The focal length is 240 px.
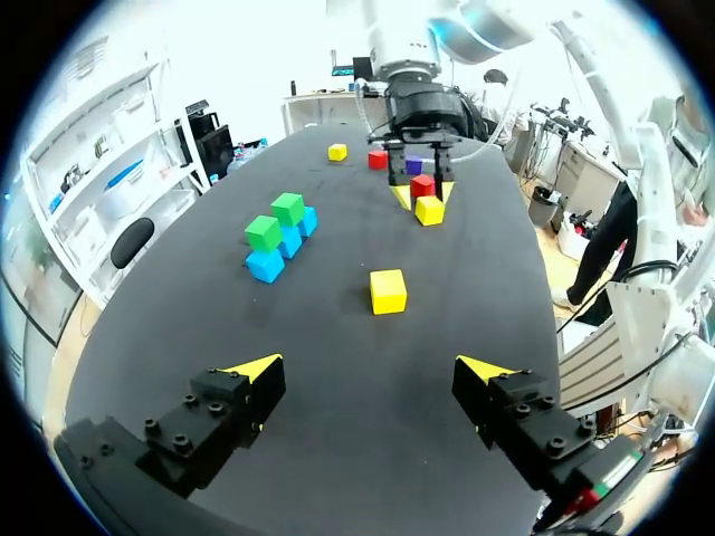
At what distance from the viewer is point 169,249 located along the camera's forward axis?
0.310 m

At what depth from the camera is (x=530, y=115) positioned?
154.2 centimetres

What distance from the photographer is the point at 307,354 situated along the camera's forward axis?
0.201 m

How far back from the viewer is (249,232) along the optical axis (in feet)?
0.753

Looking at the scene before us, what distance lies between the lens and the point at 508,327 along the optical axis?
21.0 cm

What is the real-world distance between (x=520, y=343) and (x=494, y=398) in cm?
17.7

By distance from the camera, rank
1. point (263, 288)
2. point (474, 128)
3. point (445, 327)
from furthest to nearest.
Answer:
point (474, 128) → point (263, 288) → point (445, 327)

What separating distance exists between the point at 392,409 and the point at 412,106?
0.300 metres

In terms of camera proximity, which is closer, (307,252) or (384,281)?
(384,281)

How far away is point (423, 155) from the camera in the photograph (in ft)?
1.640

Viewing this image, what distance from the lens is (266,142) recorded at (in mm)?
1659

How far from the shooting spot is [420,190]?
351 millimetres

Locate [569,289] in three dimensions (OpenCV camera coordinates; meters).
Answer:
(1.178, 0.098, 1.002)

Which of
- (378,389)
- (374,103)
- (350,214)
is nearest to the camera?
(378,389)

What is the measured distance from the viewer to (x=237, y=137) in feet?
6.115

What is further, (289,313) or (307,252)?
(307,252)

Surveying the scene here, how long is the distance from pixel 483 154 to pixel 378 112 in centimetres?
280.8

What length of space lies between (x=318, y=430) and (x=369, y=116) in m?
3.438

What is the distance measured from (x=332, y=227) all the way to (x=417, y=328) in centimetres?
18.4

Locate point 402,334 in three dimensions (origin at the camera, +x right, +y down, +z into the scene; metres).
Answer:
(0.032, 0.057, 0.213)

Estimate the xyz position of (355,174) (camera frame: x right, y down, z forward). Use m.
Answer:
(-0.024, -0.191, 0.429)

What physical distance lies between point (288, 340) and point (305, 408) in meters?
0.069

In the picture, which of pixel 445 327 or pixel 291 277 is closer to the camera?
pixel 445 327
